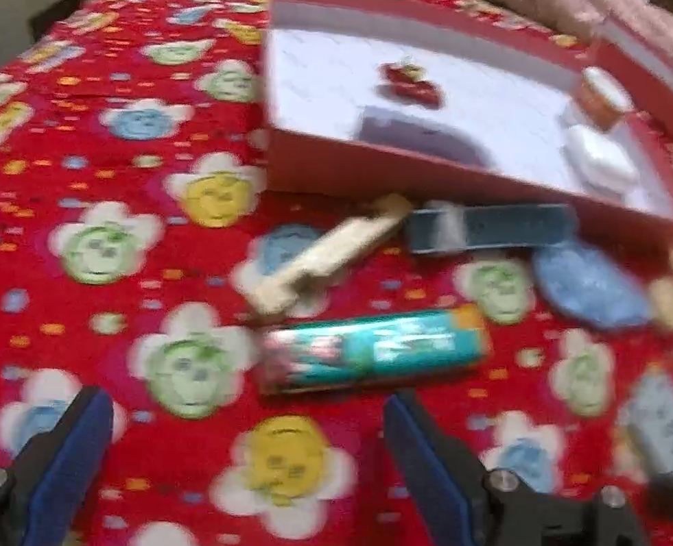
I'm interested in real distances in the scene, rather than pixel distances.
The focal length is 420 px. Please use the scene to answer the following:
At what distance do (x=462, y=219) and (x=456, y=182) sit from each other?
15 mm

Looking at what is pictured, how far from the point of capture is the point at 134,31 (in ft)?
0.767

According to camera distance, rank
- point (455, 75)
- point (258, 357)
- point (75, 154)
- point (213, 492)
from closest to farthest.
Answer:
point (213, 492)
point (258, 357)
point (75, 154)
point (455, 75)

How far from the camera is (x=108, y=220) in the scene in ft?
0.481

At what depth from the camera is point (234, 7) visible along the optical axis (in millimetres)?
279

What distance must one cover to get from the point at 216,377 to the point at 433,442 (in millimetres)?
72

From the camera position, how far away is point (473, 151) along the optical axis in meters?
0.188

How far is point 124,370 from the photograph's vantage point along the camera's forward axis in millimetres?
120

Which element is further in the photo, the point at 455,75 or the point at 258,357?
the point at 455,75

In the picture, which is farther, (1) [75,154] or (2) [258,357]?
(1) [75,154]

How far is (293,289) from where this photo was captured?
0.470ft

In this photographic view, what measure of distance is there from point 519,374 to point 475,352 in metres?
0.029

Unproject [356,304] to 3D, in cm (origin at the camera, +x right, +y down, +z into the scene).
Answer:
(0.7, 1.1, 15.2)

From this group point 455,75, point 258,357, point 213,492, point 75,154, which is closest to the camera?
point 213,492

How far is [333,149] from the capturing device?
0.486 ft

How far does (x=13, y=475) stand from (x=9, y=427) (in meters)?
0.055

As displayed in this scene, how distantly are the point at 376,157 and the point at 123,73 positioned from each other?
0.157 m

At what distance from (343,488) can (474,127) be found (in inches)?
7.88

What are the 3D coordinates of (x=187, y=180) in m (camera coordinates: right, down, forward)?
(-0.061, -0.039, 0.164)

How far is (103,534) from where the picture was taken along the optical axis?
0.091m

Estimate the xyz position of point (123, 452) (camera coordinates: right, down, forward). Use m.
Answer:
(-0.062, 0.055, 0.106)

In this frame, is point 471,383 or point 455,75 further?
point 455,75

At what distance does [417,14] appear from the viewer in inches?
10.22
